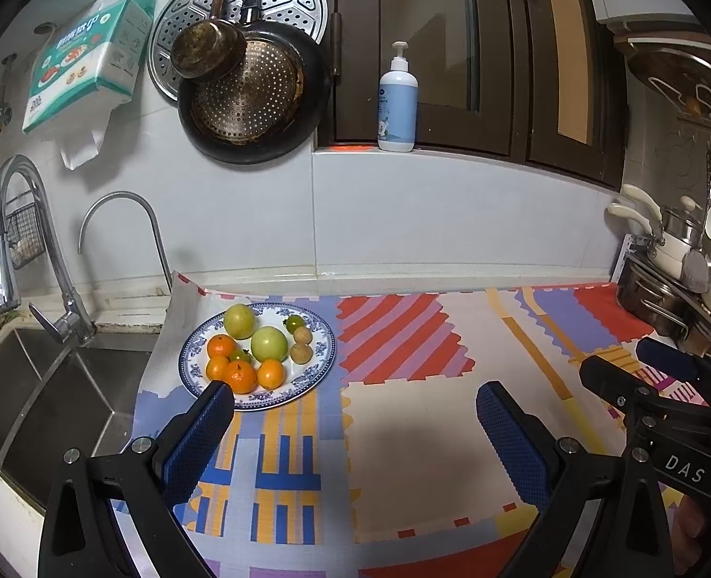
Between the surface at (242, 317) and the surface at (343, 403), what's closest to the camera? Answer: surface at (343, 403)
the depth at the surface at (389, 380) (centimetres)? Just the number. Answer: 34.9
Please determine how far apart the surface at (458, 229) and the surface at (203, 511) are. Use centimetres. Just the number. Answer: 53.3
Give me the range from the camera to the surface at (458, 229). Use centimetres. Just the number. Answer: 48.3
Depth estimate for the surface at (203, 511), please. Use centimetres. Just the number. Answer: 18.4
